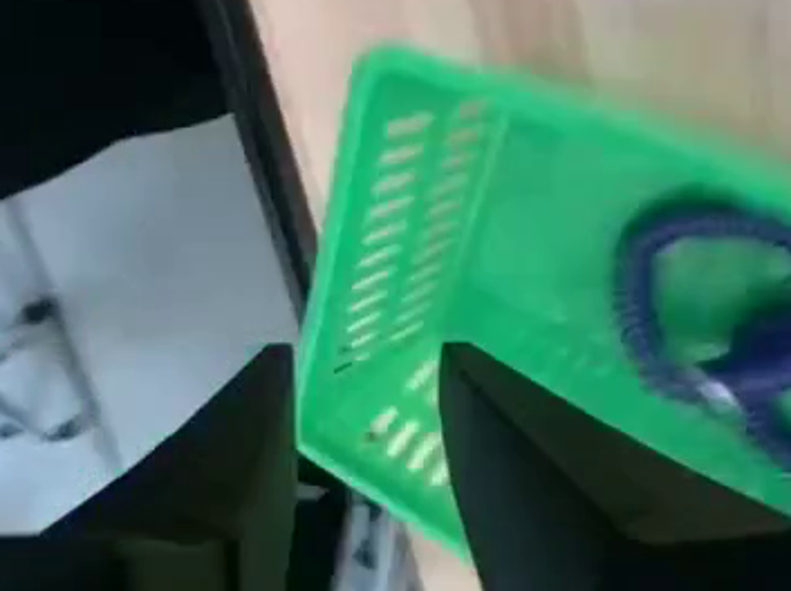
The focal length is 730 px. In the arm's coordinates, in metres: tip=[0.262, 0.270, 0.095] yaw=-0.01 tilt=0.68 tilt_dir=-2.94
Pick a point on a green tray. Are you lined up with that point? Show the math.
Green tray: pixel (498, 173)
Spot straight below the gripper: (606, 191)
Error right in the image ≈ -0.028 m
Error up in the image ≈ -0.001 m
Image right, in the arm's axes = (cos(yaw), sin(yaw)) = (cos(-0.01), sin(-0.01)) = (1.000, -0.010)
Image up, in the arm's axes = (-sin(yaw), cos(yaw)) = (0.010, 1.000)
Move = error right * image right + error up * image up = -0.028 * (1.000, -0.010) + (-0.001) * (0.010, 1.000) = (-0.028, -0.001) m
Target = tip + move = (0.262, 0.270) + (-0.028, -0.001) = (0.234, 0.269) m
Length of the move = sqrt((-0.028)^2 + (-0.001)^2) = 0.028 m
Lined up (within 0.02 m)? 0.028 >= 0.02, so no
